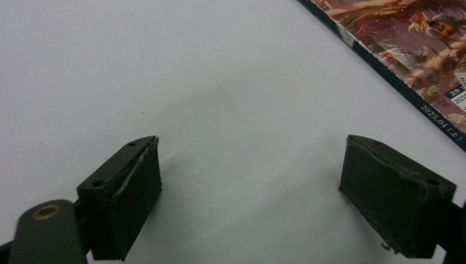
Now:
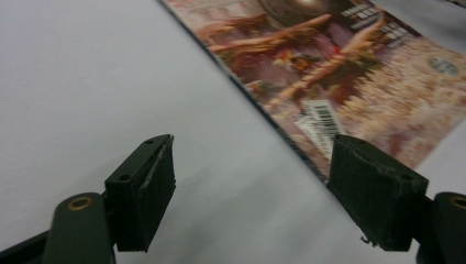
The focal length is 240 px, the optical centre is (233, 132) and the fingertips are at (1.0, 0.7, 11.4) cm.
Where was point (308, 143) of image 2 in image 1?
out of view
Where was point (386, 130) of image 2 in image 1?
out of view
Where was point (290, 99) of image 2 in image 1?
[438, 71]
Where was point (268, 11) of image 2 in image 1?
out of view
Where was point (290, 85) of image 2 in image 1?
[436, 53]
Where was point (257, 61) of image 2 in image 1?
[387, 25]
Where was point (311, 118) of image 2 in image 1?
out of view
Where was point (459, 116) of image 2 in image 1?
out of view
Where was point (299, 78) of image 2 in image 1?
[445, 45]
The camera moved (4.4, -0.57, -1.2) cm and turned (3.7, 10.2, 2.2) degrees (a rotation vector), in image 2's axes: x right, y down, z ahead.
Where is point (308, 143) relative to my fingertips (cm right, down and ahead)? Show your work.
Same point in image 1: out of view, so can't triangulate
Depth by eye ≈ 13.5 cm
Right of the camera = (x - centre x) × depth / focal length = (308 - 233) × 13.5 / 240 = 4.2 cm
Down from the camera = (y - centre y) × depth / focal length = (143 - 132) × 13.5 / 240 = 0.6 cm
Offset = (right, down, depth) - fingertips = (4.2, 0.6, 13.5) - (1.0, 0.7, 11.4) = (3.2, -0.1, 2.1) cm
Is that point where the fingertips would close? no
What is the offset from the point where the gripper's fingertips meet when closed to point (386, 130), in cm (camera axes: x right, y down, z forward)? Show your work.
Same point in image 1: out of view, so can't triangulate
Depth by eye ≈ 15.0 cm
Right of the camera = (x - centre x) × depth / focal length = (386 - 233) × 15.0 / 240 = 9.6 cm
Down from the camera = (y - centre y) × depth / focal length = (130 - 132) × 15.0 / 240 = -0.1 cm
Offset = (right, down, depth) - fingertips = (9.6, -0.1, 15.0) - (1.0, 0.7, 11.4) = (8.6, -0.8, 3.6) cm
Is that point where the fingertips would close? no
